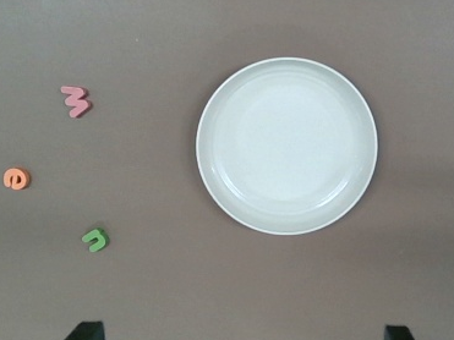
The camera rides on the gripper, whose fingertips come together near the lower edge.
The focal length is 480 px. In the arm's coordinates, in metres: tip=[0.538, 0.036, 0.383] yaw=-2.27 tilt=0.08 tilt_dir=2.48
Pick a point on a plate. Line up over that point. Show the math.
Plate: at (285, 146)
Spot straight below the gripper: (265, 150)
Offset right in the picture ~ 0.023 m
Offset up in the picture ~ 0.004 m
Picture right, in the arm's axes = (cos(yaw), sin(yaw)) = (cos(-2.27), sin(-2.27)) = (-0.644, -0.765)
Picture up, in the arm's axes = (-sin(yaw), cos(yaw)) = (0.765, -0.644)
Move = offset right * picture right + offset up * picture up = 0.023 * (-0.644, -0.765) + 0.004 * (0.765, -0.644) = (-0.012, -0.020) m
Target = tip + move = (0.538, 0.036) + (-0.012, -0.020) = (0.526, 0.016) m
Length of the move = sqrt((-0.012)**2 + (-0.020)**2) = 0.023 m
Lined up already (within 0.02 m)? 0.023 >= 0.02, so no
